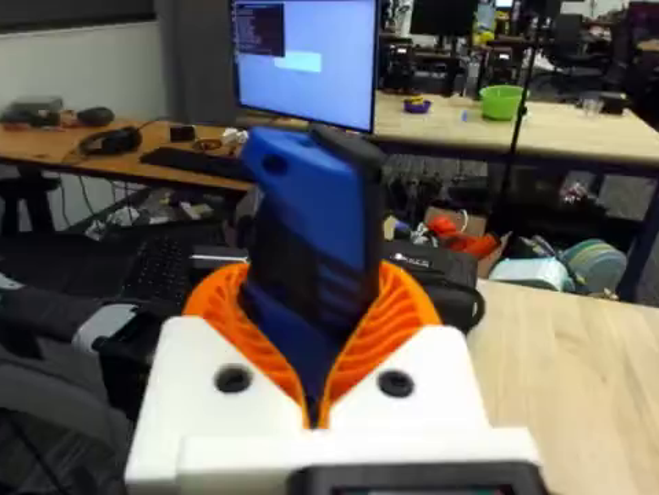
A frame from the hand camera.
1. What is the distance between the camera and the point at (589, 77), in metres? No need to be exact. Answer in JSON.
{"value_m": 5.45}
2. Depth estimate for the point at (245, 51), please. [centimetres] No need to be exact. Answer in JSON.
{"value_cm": 159}
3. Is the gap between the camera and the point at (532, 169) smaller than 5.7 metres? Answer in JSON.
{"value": true}
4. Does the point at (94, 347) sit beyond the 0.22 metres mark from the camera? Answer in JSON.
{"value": true}
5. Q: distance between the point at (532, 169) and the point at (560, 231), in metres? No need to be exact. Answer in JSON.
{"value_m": 0.58}
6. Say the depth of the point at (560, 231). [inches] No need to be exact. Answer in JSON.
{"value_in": 82}
